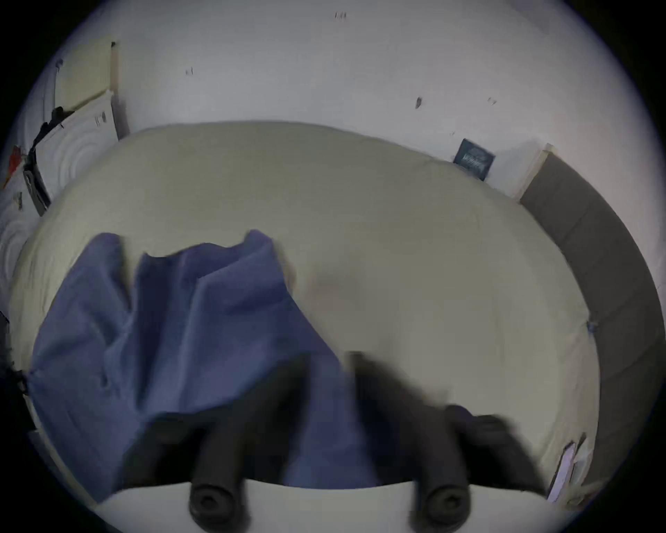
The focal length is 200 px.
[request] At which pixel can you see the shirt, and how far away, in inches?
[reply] 180,323, 5.0 in
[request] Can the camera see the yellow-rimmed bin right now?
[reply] No
